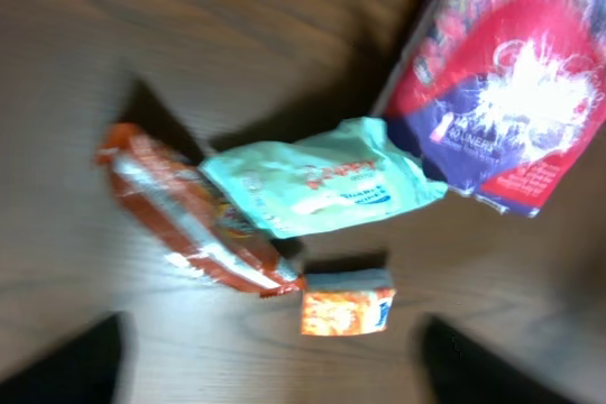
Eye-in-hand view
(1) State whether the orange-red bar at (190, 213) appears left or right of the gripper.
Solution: left
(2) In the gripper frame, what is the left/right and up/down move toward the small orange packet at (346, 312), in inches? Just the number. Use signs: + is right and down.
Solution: +2.4, +5.3
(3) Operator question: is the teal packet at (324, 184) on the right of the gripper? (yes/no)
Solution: yes
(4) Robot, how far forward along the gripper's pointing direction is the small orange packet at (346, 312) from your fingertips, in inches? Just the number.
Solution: 6.0
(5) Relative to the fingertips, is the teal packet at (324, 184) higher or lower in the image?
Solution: higher
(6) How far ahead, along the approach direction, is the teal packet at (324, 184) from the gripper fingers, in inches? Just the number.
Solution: 4.6
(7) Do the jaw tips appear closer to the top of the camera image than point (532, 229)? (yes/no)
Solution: no
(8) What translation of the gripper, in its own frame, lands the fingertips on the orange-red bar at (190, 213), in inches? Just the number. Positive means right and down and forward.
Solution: -1.9, +1.3, +5.1
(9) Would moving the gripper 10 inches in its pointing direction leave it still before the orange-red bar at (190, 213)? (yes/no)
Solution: no
